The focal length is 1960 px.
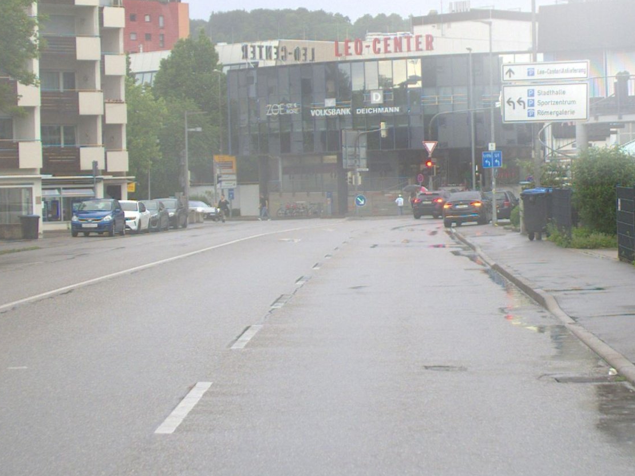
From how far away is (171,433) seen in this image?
11766 millimetres

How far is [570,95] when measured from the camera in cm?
4985

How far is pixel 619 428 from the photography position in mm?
49439

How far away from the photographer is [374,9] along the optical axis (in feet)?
165

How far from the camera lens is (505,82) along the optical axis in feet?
166

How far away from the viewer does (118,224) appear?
7796 cm

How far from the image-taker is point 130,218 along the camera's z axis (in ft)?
256
